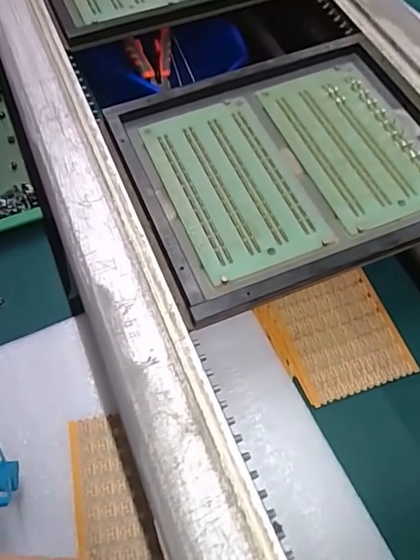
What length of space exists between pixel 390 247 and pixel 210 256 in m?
0.11

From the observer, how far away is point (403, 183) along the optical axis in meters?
0.34

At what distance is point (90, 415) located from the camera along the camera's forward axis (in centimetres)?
35.5

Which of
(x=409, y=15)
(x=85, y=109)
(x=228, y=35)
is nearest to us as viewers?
(x=85, y=109)

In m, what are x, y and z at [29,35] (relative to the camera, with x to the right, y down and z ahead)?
(-0.144, -0.196, 0.379)

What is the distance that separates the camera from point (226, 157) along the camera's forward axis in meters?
0.35

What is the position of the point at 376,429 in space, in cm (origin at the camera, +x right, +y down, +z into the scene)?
(11.9, 10.7, 36.7)

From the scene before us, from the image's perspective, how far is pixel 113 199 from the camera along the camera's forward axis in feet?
1.03

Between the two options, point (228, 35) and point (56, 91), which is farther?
point (228, 35)

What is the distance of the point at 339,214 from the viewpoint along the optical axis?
32.6cm

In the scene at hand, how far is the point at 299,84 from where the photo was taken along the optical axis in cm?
37.9

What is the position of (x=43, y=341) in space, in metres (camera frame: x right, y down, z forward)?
(-0.129, 0.047, 0.376)

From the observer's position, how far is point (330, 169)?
1.126ft

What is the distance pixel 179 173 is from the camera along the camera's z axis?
0.34 metres

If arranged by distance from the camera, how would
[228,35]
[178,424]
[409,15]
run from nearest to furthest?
[178,424] → [409,15] → [228,35]

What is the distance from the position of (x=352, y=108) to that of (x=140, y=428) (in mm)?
276

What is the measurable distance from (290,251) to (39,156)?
0.590ft

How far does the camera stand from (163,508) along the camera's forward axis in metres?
0.23

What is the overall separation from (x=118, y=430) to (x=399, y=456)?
0.647ft

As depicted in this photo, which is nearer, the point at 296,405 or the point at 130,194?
the point at 130,194

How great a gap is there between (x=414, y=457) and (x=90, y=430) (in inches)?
8.94

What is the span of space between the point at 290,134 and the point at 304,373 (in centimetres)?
17.9

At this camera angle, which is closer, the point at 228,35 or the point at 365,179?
the point at 365,179
